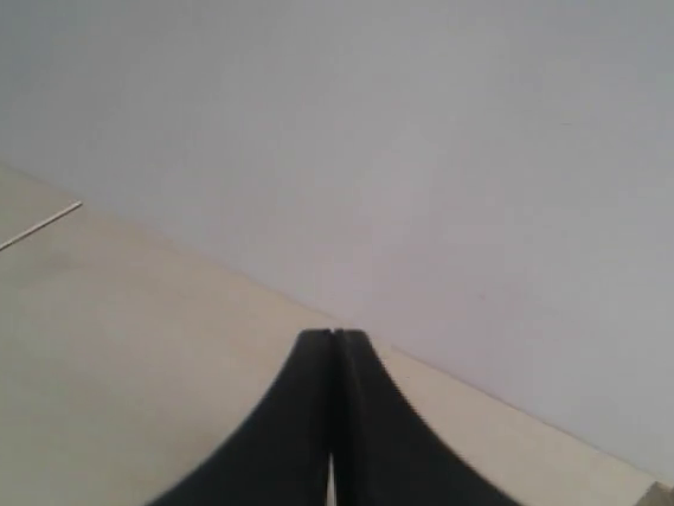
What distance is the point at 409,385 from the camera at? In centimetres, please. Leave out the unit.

72.7

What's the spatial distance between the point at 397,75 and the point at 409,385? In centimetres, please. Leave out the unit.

37.0

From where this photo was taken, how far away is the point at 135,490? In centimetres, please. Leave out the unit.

46.7

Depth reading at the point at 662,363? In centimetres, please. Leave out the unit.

71.4

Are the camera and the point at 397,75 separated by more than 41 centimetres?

Yes.

